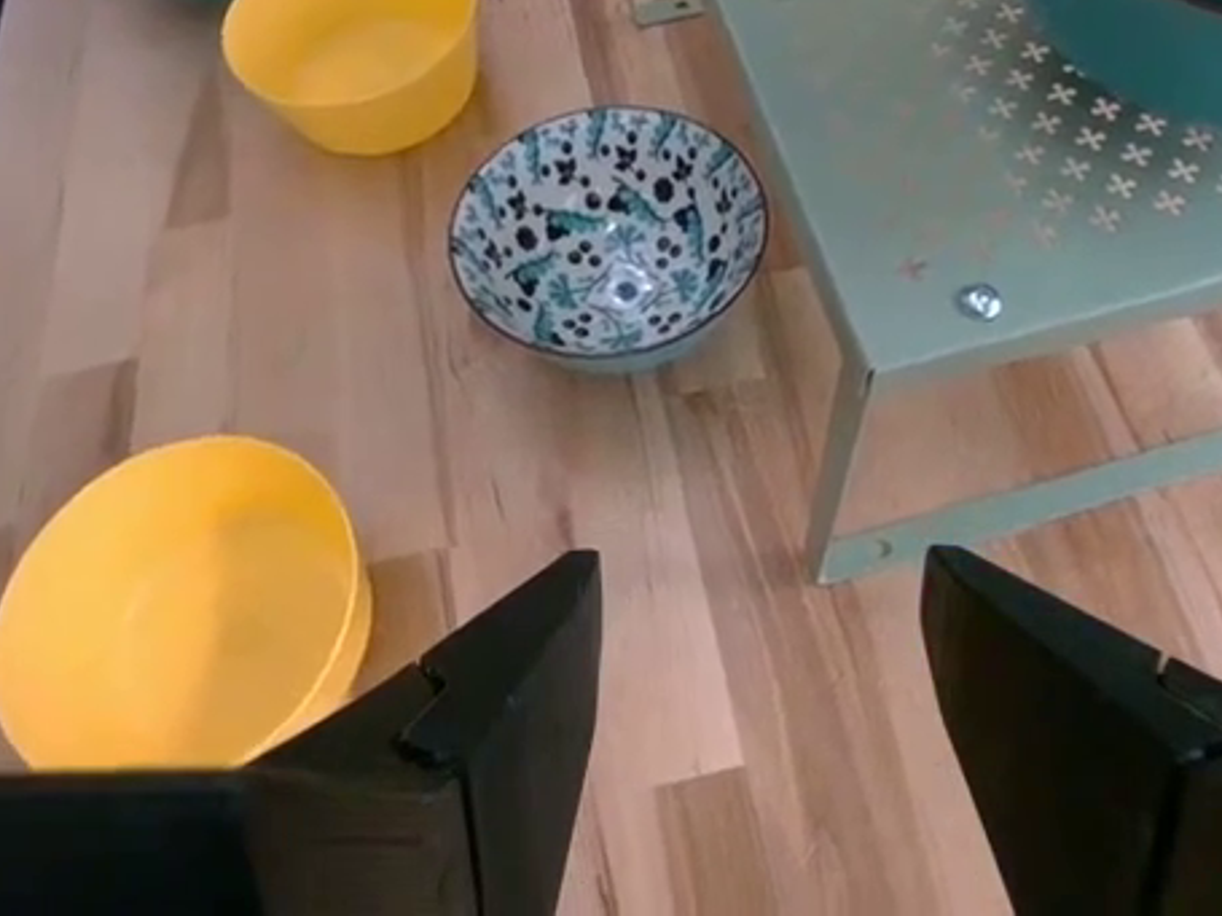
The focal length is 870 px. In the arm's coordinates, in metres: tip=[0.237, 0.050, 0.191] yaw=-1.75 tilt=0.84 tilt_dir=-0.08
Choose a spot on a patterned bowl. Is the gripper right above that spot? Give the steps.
Patterned bowl: pixel (611, 218)
Where the gripper would land: (789, 773)
Offset right in the image ~ -0.066 m
Offset up in the image ~ 0.223 m
Image right, in the arm's axes = (cos(yaw), sin(yaw)) = (cos(-1.75), sin(-1.75)) = (-0.178, -0.984)
Image up, in the arm's axes = (-sin(yaw), cos(yaw)) = (0.984, -0.178)
Move = offset right * image right + offset up * image up = -0.066 * (-0.178, -0.984) + 0.223 * (0.984, -0.178) = (0.231, 0.025) m
Goal = tip + move = (0.237, 0.050) + (0.231, 0.025) = (0.468, 0.075) m
Length of the move = sqrt(0.231**2 + 0.025**2) = 0.232 m
Lined up (within 0.02 m)? 0.232 >= 0.02, so no
